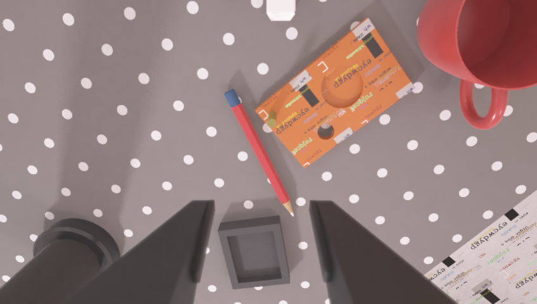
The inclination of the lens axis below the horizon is 69°.
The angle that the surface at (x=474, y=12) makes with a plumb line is 90°.
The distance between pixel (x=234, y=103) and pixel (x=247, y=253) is 0.170m.
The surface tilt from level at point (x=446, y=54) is 89°.
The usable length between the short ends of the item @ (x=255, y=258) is 0.063m.
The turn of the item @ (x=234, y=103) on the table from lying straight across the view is 64°.
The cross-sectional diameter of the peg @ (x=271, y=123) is 0.008m.
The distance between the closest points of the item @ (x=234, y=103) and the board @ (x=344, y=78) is 0.009m.
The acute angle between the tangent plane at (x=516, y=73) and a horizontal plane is 87°.
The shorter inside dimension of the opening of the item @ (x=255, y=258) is 0.050m.
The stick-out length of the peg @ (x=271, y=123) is 0.029m.
